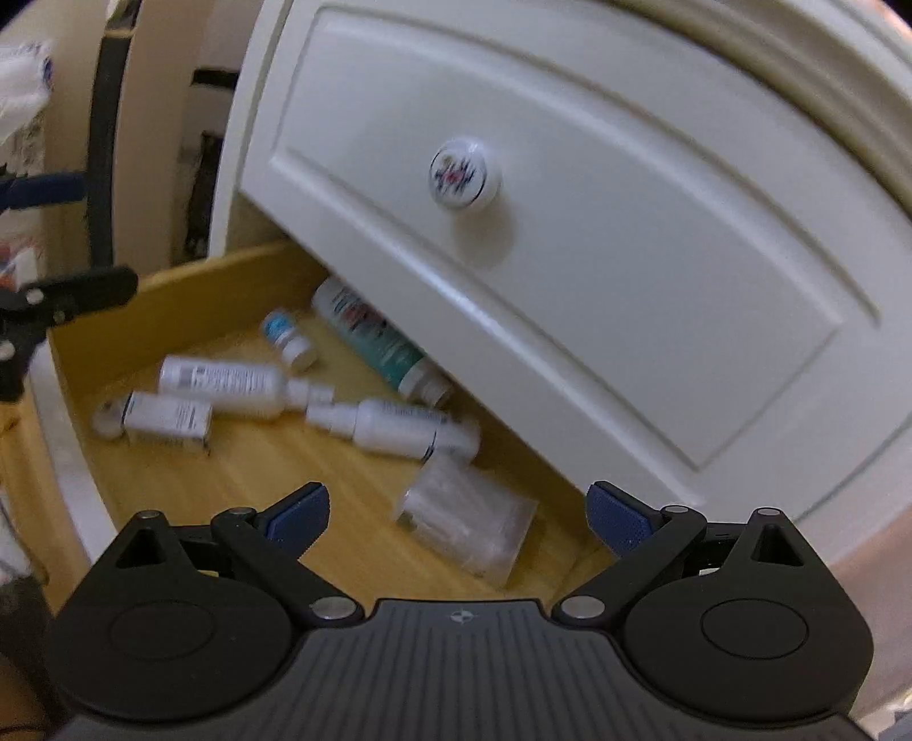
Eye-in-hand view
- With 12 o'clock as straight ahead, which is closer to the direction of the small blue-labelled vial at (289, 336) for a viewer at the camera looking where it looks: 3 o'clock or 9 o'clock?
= 9 o'clock
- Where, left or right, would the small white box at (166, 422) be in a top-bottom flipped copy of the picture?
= left
